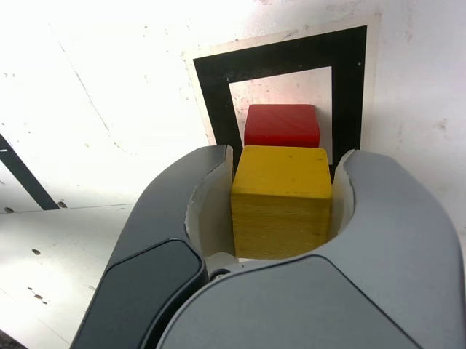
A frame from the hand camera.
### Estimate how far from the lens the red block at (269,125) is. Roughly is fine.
16 centimeters.

